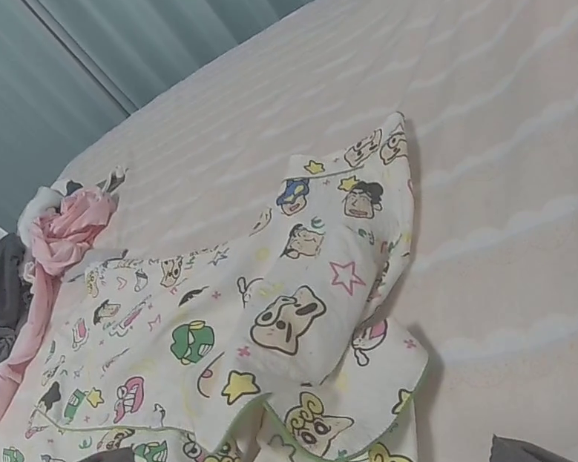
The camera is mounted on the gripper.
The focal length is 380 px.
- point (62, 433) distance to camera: 37 cm
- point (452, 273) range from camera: 25 cm
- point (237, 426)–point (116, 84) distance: 177 cm
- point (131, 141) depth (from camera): 110 cm
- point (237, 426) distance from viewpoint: 20 cm
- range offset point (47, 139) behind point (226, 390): 161 cm
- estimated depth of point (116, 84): 161 cm
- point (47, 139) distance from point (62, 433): 190 cm
